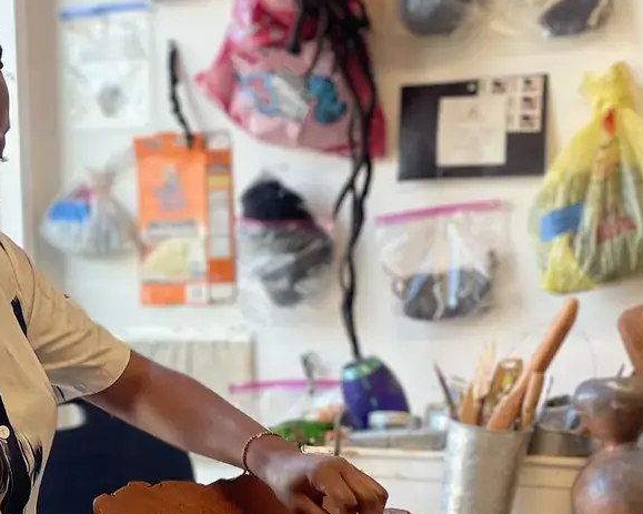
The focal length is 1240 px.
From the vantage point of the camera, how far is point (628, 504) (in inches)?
70.9

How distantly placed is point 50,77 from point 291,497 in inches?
69.2

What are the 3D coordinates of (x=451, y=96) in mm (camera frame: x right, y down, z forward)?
(263, -328, 2596)

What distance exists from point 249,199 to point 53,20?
70 cm

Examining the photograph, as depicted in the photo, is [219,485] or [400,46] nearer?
[219,485]

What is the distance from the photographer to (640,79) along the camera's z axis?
2.46 metres

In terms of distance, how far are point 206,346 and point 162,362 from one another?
130 mm

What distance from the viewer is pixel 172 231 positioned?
2845mm

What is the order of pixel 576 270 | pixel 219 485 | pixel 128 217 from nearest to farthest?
pixel 219 485 < pixel 576 270 < pixel 128 217

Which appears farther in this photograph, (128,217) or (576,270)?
(128,217)

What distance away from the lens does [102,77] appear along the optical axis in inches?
115

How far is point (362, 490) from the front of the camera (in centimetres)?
142

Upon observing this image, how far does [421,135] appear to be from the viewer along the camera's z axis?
2.61 metres

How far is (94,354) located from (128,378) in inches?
2.7

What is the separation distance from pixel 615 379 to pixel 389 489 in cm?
42

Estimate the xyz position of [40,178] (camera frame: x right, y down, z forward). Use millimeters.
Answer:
(-669, -189, 2930)

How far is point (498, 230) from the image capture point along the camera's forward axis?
2.56 metres

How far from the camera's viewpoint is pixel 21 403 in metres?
1.48

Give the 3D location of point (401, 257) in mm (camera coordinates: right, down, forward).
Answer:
(166, 1, 2635)

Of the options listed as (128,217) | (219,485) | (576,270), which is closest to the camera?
(219,485)

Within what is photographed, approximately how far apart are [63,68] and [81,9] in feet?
0.48

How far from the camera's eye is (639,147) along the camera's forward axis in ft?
7.79
